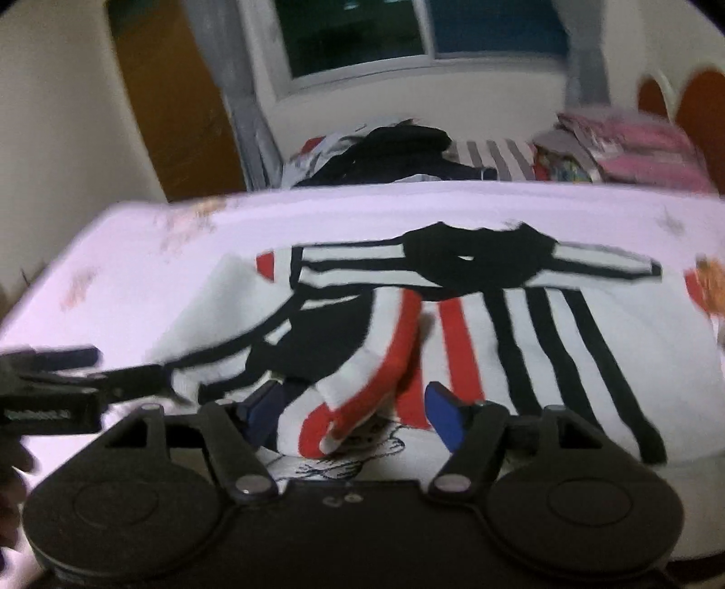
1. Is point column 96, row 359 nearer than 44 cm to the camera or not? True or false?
True
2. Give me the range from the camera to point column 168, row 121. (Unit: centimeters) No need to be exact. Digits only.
177
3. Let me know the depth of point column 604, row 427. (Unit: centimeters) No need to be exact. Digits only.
15
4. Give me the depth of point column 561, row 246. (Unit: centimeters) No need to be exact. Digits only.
29
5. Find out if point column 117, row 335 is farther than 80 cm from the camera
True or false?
False
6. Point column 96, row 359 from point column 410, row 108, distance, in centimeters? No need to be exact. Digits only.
176
